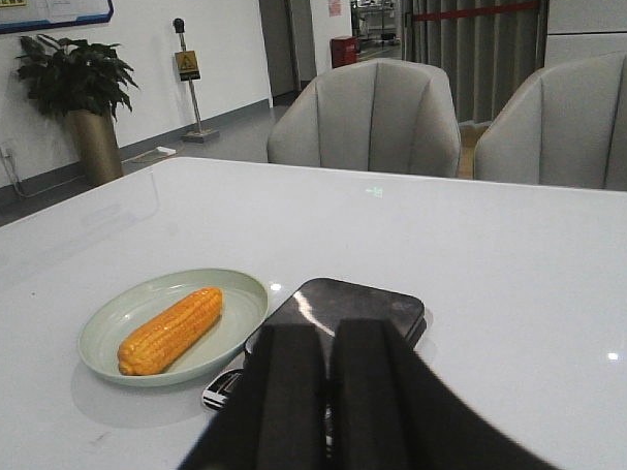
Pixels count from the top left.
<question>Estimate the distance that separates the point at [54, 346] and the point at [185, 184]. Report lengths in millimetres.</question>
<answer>about 525 millimetres</answer>
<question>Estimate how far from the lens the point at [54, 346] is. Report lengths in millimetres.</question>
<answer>about 566 millimetres</answer>
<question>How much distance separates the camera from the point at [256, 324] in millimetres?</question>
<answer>about 541 millimetres</answer>
